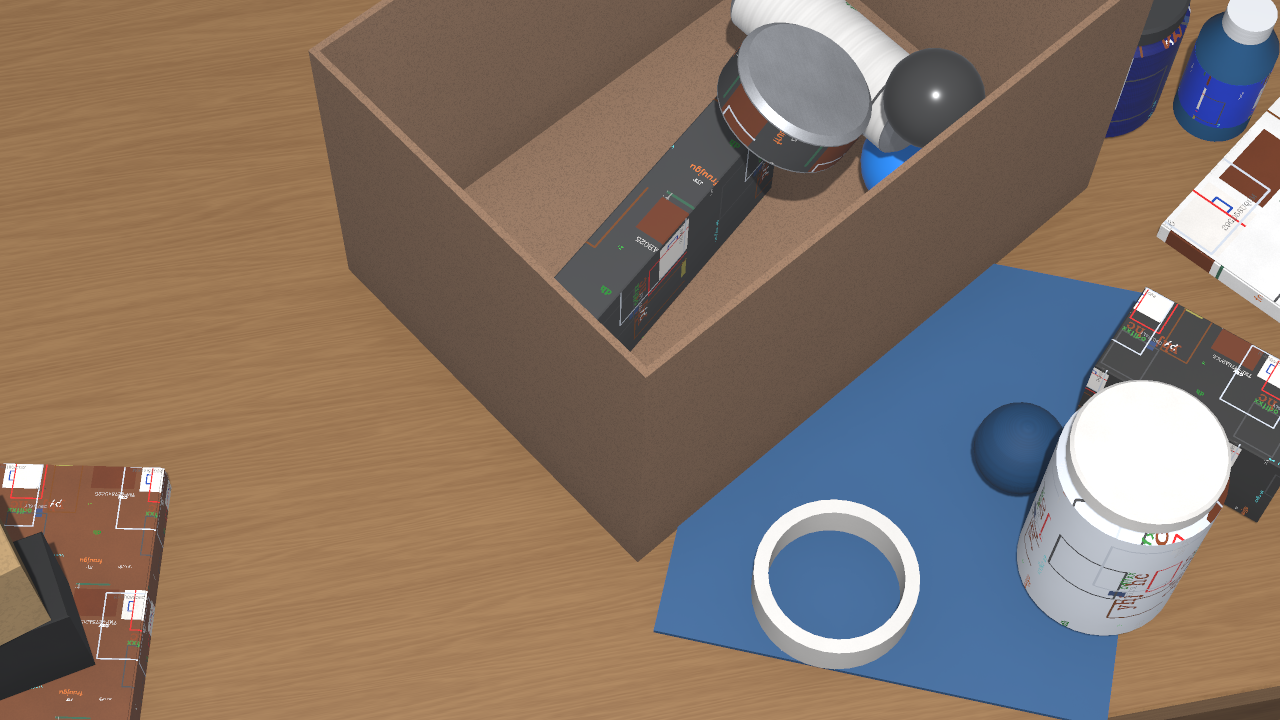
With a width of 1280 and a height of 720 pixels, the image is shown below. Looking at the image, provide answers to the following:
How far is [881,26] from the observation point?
4.738 feet

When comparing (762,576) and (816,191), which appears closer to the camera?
(762,576)

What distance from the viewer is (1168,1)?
132.4cm

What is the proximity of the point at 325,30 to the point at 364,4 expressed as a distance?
0.032 meters

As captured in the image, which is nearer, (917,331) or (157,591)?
(157,591)

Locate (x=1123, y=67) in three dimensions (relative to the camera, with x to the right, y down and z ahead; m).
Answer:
(0.276, -0.167, 1.271)

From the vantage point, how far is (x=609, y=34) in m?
1.373

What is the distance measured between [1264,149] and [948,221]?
0.272 meters

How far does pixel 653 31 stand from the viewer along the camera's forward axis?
141.2 cm

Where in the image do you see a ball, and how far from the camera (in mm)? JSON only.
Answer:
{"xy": [1016, 446], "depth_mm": 1243}

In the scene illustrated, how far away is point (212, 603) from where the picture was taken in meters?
1.245

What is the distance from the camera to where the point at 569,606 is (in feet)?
4.096

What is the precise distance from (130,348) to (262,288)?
0.282ft

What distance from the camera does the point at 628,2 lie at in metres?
1.362

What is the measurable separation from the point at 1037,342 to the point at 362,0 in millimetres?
489

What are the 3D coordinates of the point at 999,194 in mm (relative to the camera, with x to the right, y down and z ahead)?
(205, -94, 1270)

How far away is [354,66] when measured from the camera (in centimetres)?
119.3

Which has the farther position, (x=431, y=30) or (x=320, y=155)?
(x=320, y=155)
